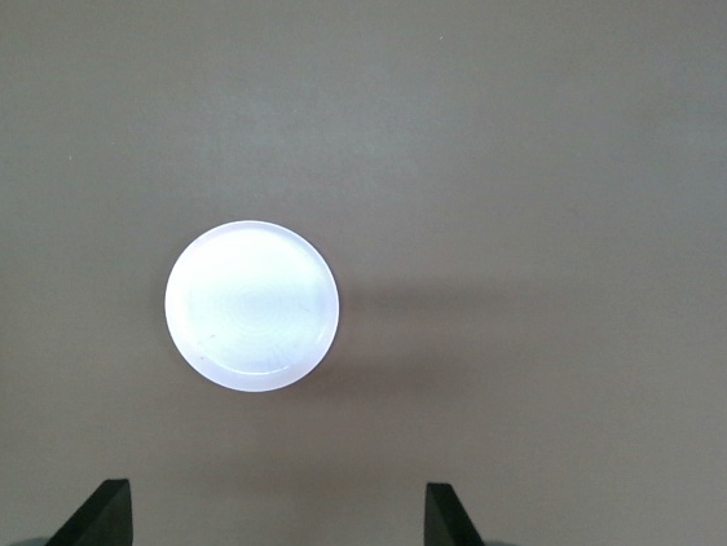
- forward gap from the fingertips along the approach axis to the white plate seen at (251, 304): 15 in
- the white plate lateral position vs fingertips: 2 in to the left
